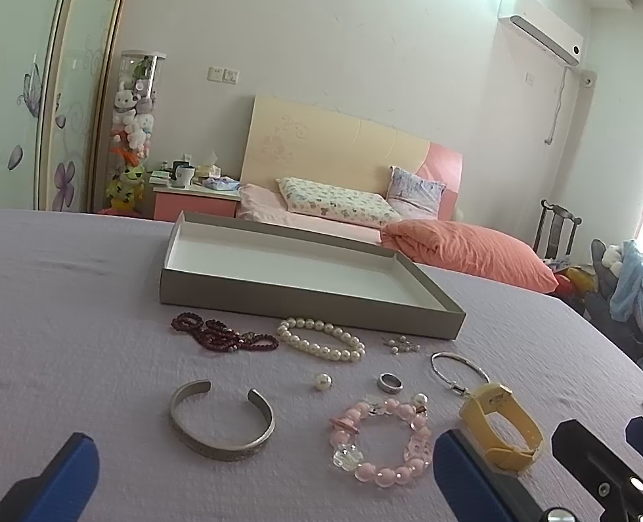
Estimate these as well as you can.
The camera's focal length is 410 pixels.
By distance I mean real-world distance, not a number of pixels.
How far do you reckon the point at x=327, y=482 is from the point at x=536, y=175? 349 centimeters
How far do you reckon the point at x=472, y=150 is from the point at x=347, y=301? 278 centimeters
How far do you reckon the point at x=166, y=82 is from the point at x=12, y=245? 204 centimeters
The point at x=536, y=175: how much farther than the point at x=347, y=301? 266 centimeters
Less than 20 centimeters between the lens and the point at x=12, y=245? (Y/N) N
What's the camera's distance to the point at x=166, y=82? 207 centimeters
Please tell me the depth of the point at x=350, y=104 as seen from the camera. 243 centimeters
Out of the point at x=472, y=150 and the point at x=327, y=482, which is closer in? the point at x=327, y=482
